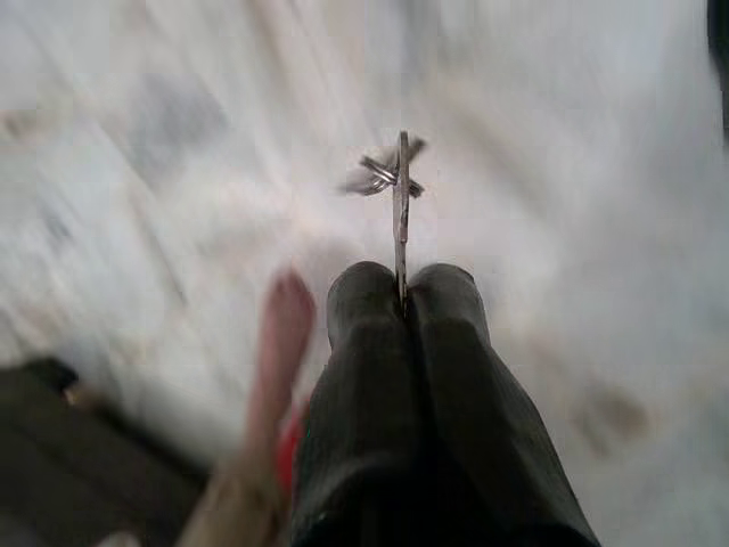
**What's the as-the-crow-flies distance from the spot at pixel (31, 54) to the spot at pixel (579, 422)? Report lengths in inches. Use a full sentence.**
A string stretched from the spot at pixel (31, 54) to the spot at pixel (579, 422) would measure 46.3 in.

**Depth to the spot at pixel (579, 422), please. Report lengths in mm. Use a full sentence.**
Measured from the camera, the spot at pixel (579, 422) is 679 mm away.

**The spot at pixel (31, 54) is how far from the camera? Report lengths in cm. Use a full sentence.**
The camera sees the spot at pixel (31, 54) at a depth of 88.4 cm.

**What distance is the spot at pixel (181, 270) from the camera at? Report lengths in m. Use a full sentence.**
The camera sees the spot at pixel (181, 270) at a depth of 0.916 m.

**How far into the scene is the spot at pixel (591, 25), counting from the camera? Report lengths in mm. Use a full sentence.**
The camera is separated from the spot at pixel (591, 25) by 496 mm.

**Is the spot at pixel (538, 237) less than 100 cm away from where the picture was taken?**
Yep.

